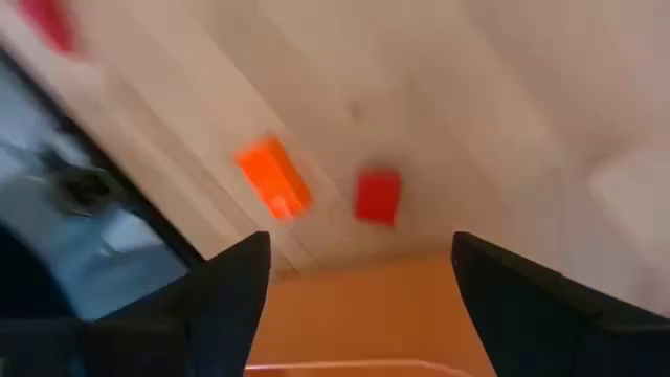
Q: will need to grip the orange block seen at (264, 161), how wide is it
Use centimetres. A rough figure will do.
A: ~4 centimetres
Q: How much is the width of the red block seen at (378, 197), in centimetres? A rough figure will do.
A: ~3 centimetres
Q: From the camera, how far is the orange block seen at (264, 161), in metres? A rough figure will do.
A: ~0.26 metres
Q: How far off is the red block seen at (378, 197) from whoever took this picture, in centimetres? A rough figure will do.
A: ~24 centimetres
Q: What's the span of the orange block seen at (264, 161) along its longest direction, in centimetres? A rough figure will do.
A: ~7 centimetres
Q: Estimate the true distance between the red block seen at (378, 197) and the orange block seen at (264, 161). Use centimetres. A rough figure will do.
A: ~9 centimetres
